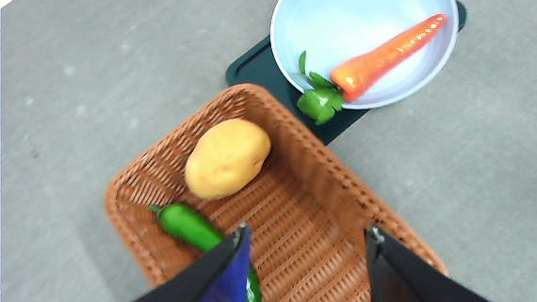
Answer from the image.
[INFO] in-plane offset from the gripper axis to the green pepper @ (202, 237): left: 101 mm, down: 145 mm
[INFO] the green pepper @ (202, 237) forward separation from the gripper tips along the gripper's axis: 246 mm
